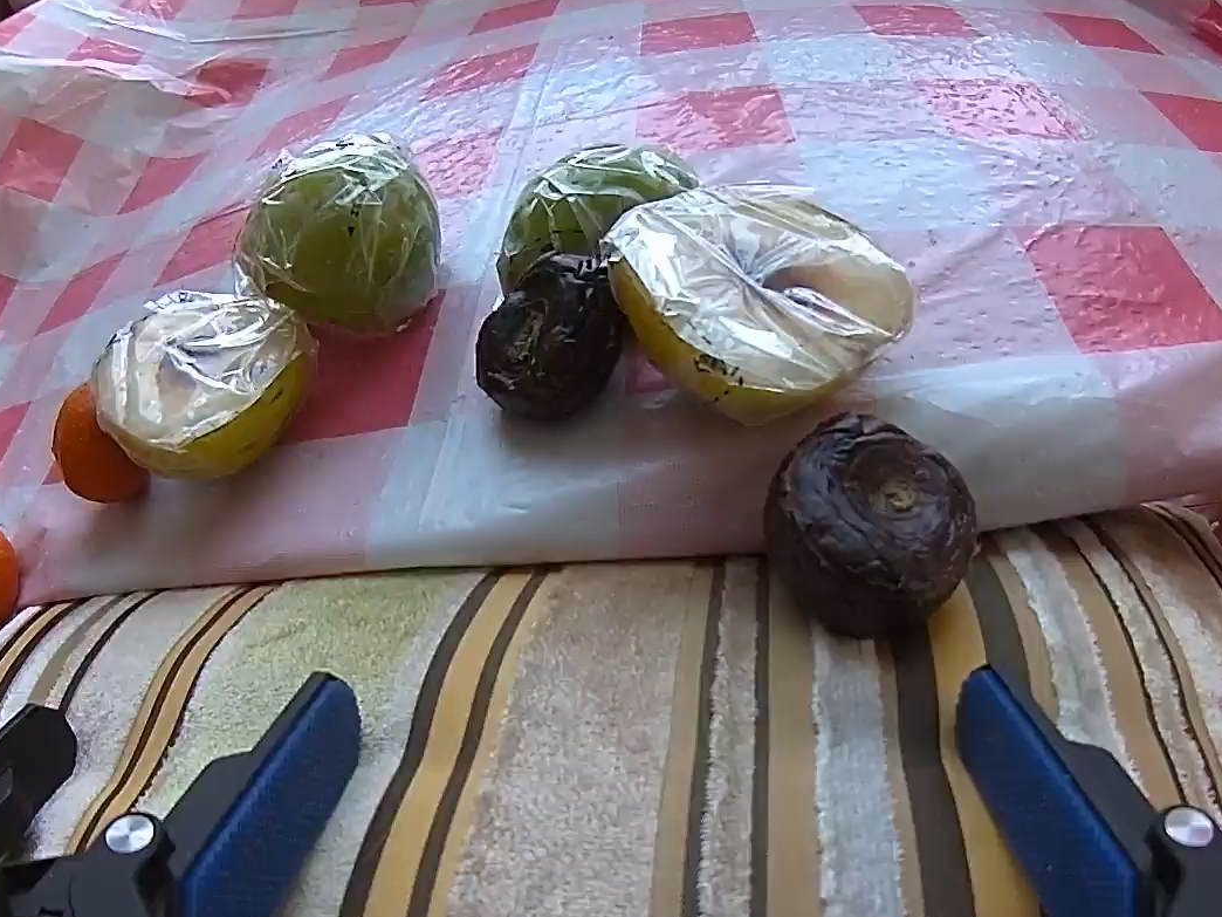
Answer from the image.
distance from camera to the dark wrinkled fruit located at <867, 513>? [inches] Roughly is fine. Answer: That's 5 inches.
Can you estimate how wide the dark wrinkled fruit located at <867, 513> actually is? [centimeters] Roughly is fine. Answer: My estimate is 4 centimeters.
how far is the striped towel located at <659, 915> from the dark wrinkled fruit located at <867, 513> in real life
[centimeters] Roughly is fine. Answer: ~7 centimeters
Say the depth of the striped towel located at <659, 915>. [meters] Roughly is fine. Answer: About 0.08 meters from the camera.
